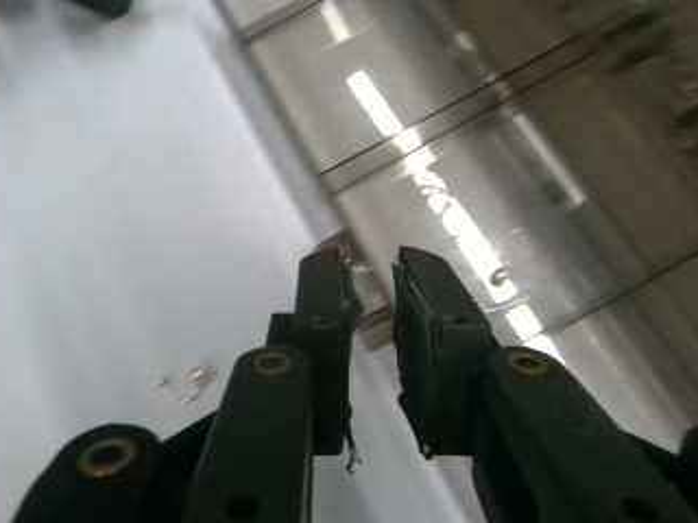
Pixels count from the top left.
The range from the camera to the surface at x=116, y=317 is 0.154 metres.
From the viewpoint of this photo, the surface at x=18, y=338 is 0.154 metres away.
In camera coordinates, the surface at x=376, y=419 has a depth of 0.142 metres.
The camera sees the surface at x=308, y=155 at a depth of 0.165 metres.
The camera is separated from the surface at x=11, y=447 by 0.145 metres.
